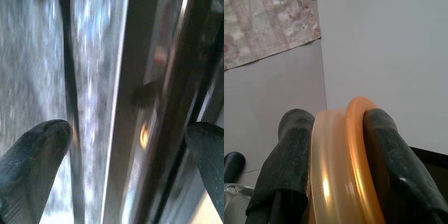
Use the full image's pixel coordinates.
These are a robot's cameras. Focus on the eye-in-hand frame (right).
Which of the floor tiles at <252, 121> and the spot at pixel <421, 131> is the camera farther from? floor tiles at <252, 121>
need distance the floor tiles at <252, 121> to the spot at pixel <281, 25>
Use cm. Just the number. 34.3
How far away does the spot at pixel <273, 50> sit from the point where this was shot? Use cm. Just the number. 62.4
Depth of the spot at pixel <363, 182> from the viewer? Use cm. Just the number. 6.2
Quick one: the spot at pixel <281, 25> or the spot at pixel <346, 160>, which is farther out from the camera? spot at pixel <281, 25>
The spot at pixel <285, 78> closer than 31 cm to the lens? No
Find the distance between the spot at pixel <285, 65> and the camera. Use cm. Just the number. 64.6
